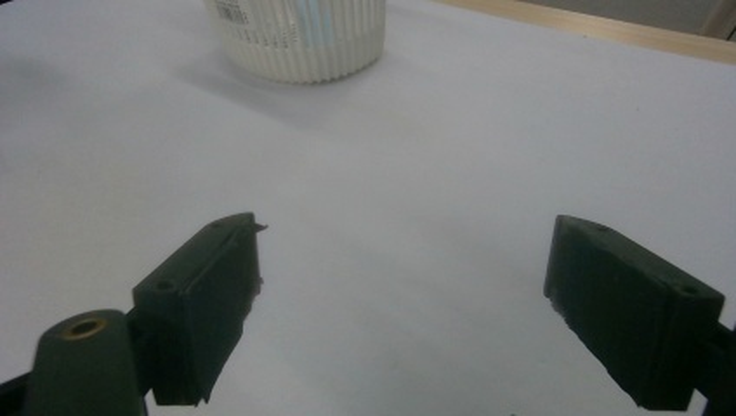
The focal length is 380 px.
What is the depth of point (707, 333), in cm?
6.4
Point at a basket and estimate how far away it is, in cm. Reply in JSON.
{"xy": [299, 40], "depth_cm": 27.0}
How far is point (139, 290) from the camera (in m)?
0.063
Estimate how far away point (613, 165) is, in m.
0.228
